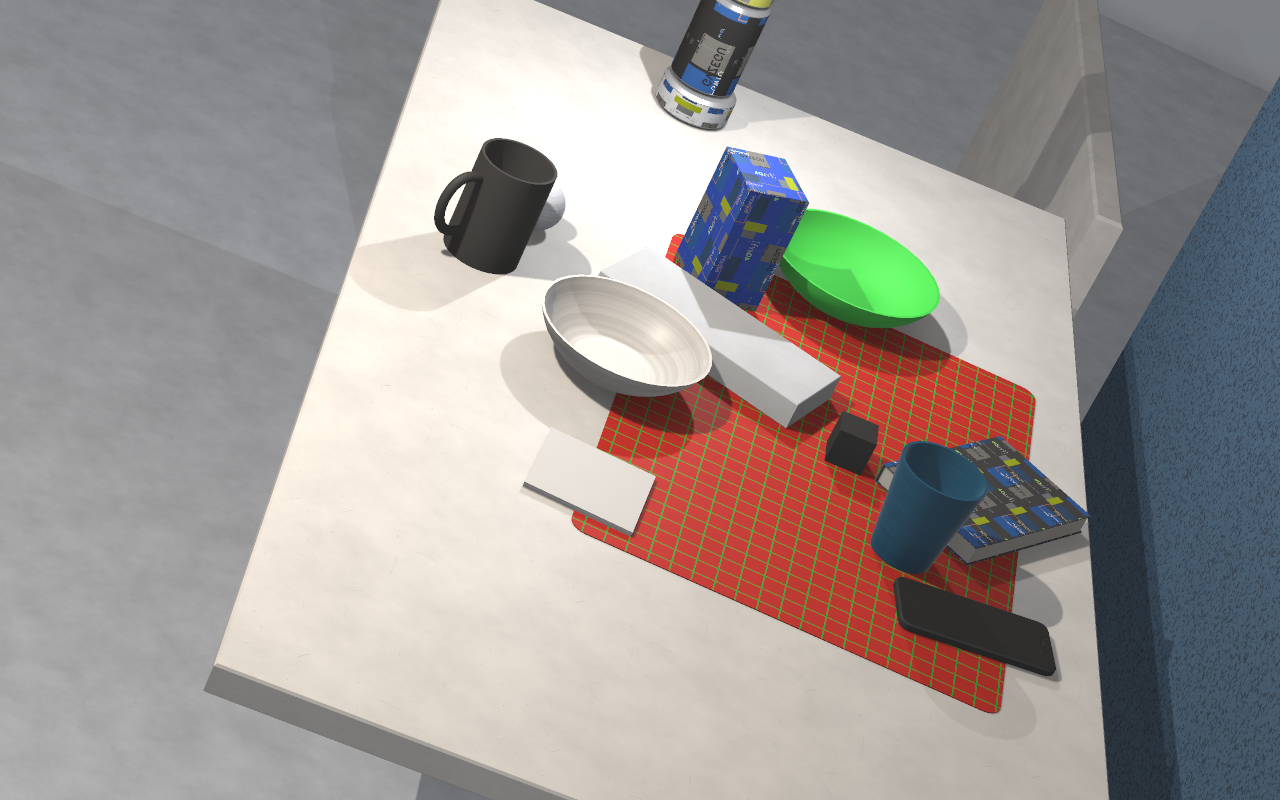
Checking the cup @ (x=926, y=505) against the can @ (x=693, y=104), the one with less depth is the cup.
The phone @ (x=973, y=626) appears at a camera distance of 285 cm.
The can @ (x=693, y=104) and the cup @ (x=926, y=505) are 77 cm apart.
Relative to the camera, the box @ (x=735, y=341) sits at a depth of 306 cm.
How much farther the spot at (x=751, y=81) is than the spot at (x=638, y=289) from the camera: 244 cm.
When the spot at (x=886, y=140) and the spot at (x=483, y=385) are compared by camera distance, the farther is the spot at (x=886, y=140).
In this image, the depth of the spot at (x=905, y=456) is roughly 289 cm.
